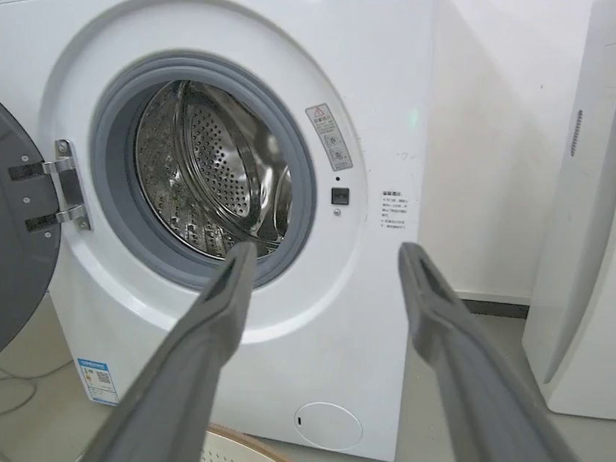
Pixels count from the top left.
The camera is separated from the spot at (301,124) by 44 centimetres.
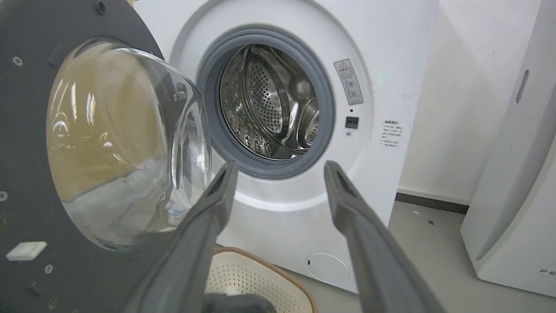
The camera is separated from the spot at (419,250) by 72 centimetres.
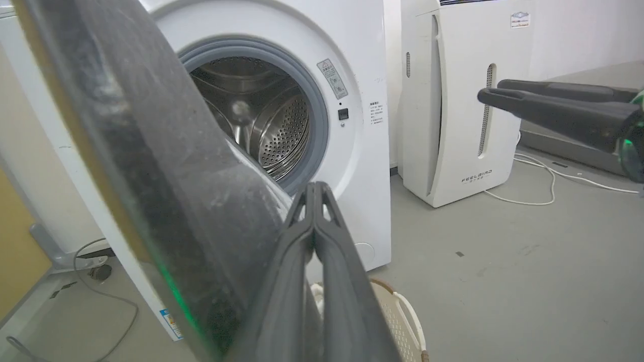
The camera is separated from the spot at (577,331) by 50 centimetres.
